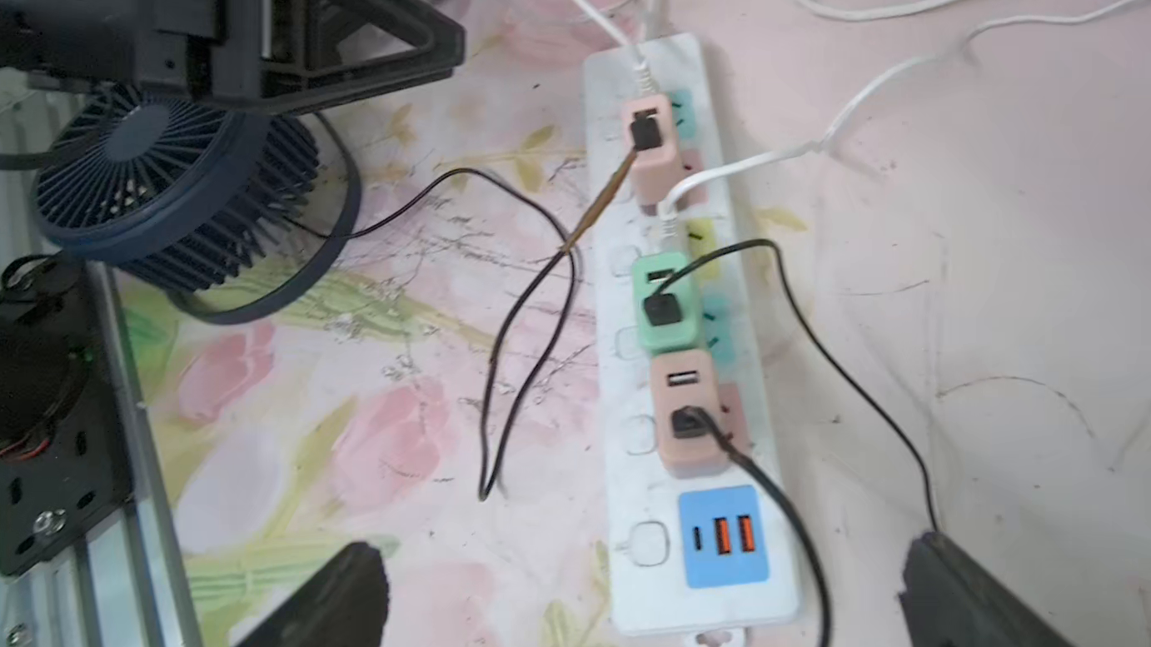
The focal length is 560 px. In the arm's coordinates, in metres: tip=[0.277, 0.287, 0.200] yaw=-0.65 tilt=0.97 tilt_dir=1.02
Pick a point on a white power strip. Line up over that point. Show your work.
White power strip: pixel (659, 603)
Where the gripper would land: (692, 579)
Gap right in the image ≈ -0.014 m
Gap up in the image ≈ -0.008 m
Image right, in the arm's axes = (cos(yaw), sin(yaw)) = (cos(-0.65), sin(-0.65)) = (0.796, -0.605)
Image up, in the arm's axes = (-sin(yaw), cos(yaw)) = (0.605, 0.796)
Move = gap right * image right + gap up * image up = -0.014 * (0.796, -0.605) + (-0.008) * (0.605, 0.796) = (-0.016, 0.002) m
Goal = tip + move = (0.277, 0.287) + (-0.016, 0.002) = (0.261, 0.289) m
Length of the move = sqrt((-0.016)^2 + 0.002^2) = 0.016 m
Lined up before moving (within 0.02 m)? 0.016 < 0.02, so yes
